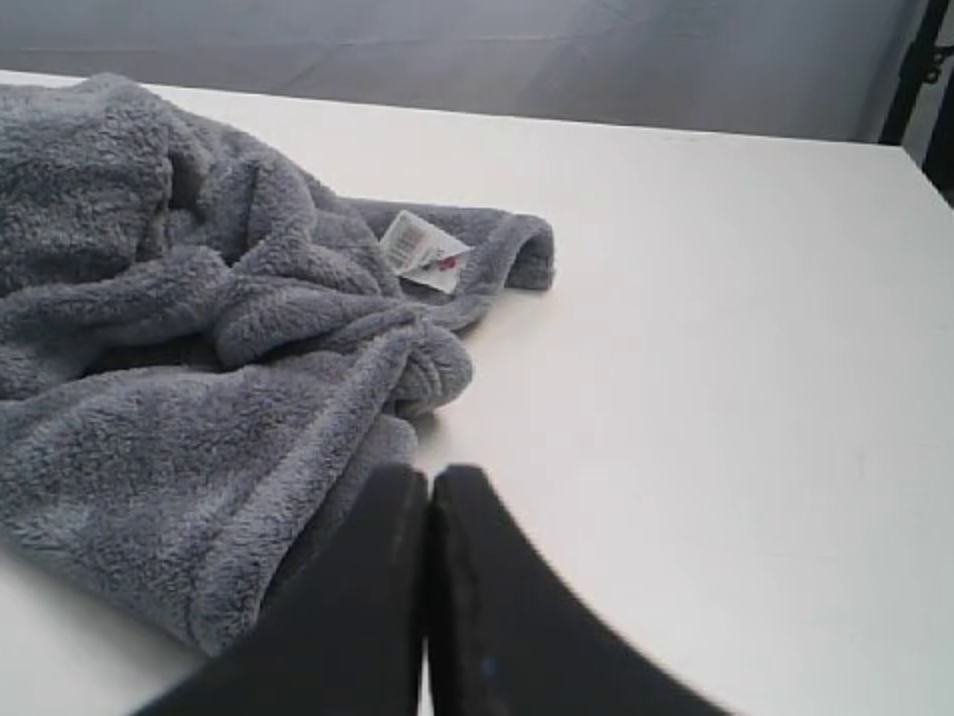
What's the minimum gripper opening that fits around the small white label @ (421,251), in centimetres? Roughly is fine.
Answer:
Roughly 3 centimetres.
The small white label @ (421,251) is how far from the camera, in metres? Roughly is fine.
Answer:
Roughly 0.47 metres.
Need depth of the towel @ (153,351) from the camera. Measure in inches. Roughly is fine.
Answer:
Roughly 15 inches.
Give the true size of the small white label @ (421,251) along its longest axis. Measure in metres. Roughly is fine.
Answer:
Roughly 0.04 metres.
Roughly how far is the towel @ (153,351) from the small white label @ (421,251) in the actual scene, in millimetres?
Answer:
Roughly 146 millimetres.
